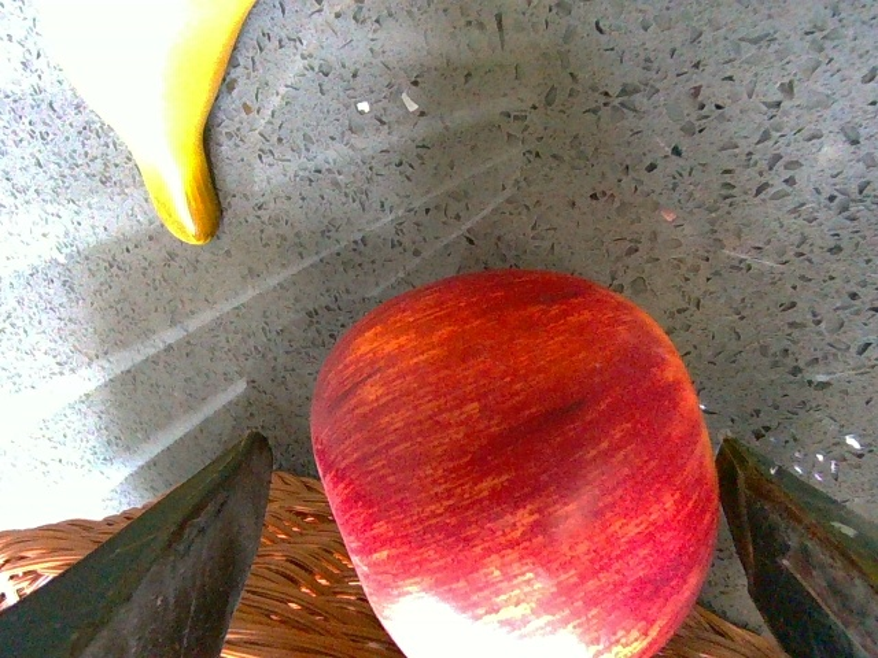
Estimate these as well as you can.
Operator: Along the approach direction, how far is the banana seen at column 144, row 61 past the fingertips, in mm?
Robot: 53 millimetres
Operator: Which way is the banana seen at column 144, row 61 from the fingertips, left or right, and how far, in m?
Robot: Left: 0.071 metres
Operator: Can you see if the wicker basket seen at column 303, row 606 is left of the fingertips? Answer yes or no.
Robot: Yes
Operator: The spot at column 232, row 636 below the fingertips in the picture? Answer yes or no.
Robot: Yes
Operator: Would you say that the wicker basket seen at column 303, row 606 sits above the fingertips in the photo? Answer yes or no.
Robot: No
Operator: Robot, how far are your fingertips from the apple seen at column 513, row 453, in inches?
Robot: 1.1 inches
